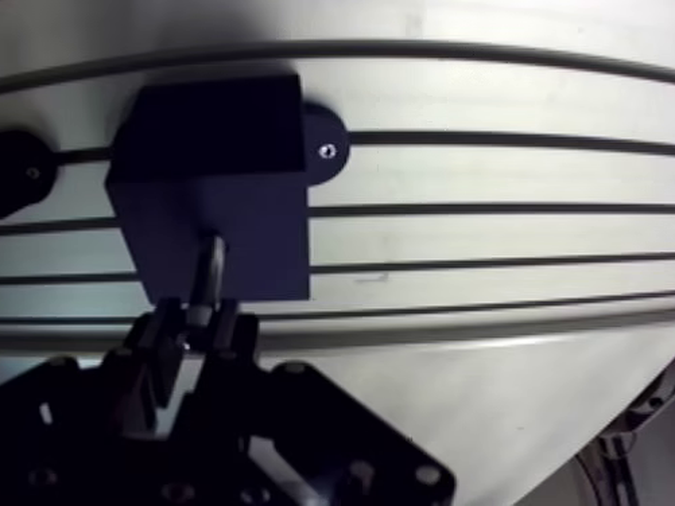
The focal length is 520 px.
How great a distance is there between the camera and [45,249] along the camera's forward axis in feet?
0.955

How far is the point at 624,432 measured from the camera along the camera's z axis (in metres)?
0.570

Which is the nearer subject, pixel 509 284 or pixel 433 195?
pixel 433 195

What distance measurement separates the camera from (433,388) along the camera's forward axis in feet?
1.433

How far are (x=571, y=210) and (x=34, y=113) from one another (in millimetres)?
314

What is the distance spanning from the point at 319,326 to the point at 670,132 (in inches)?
10.82

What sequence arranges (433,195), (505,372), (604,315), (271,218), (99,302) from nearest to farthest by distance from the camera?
(271,218), (433,195), (99,302), (604,315), (505,372)

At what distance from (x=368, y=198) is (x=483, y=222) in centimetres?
7.5

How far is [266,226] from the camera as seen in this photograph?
195 millimetres

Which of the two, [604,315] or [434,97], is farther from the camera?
[604,315]

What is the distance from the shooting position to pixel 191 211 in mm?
186

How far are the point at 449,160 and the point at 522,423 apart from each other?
375mm

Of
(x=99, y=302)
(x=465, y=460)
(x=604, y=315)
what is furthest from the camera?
(x=465, y=460)

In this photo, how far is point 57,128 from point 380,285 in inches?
8.70

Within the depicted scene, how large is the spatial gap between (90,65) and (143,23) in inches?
1.52

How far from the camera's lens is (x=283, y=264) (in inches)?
8.31

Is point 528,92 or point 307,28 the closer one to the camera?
point 307,28

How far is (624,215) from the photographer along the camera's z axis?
30.7 centimetres

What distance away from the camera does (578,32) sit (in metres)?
0.210

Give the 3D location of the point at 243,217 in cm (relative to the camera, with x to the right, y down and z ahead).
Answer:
(-3.5, -1.3, 19.1)

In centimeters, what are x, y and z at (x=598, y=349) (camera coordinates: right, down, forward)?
(23.6, 8.4, 41.6)

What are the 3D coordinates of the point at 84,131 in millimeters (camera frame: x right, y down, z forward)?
(-126, -62, 232)

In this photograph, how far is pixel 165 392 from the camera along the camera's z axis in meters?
0.142
